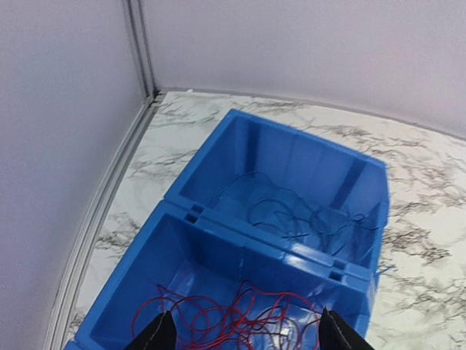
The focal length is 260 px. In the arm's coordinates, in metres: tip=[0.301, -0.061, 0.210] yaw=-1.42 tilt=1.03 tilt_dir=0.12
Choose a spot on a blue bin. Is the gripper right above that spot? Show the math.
Blue bin: pixel (280, 185)
Spot straight below the gripper: (241, 341)
Offset right in the image ≈ 0.058 m
Offset up in the image ≈ 0.210 m
Image right, in the arm's axes = (cos(yaw), sin(yaw)) = (cos(-1.42), sin(-1.42)) = (0.150, -0.989)
Image up, in the arm's axes = (-sin(yaw), cos(yaw)) = (0.989, 0.150)
Move = offset right * image right + offset up * image up = 0.058 * (0.150, -0.989) + 0.210 * (0.989, 0.150) = (0.216, -0.026) m
New position = tip + move = (0.301, -0.061) + (0.216, -0.026) = (0.517, -0.087) m
Length of the move = sqrt(0.216^2 + (-0.026)^2) = 0.218 m
Lined up (within 0.02 m)? 0.218 >= 0.02, so no
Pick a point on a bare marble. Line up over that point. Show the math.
Bare marble: pixel (430, 315)
Spot straight below the gripper: (241, 341)
Offset right in the image ≈ 0.264 m
Offset up in the image ≈ -0.001 m
Image right, in the arm's axes = (cos(yaw), sin(yaw)) = (cos(-1.42), sin(-1.42)) = (0.150, -0.989)
Image up, in the arm's axes = (-sin(yaw), cos(yaw)) = (0.989, 0.150)
Move = offset right * image right + offset up * image up = 0.264 * (0.150, -0.989) + (-0.001) * (0.989, 0.150) = (0.039, -0.261) m
New position = tip + move = (0.301, -0.061) + (0.039, -0.261) = (0.340, -0.322) m
Length of the move = sqrt(0.039^2 + (-0.261)^2) = 0.264 m
Lined up before moving (within 0.02 m)? 0.264 >= 0.02, so no
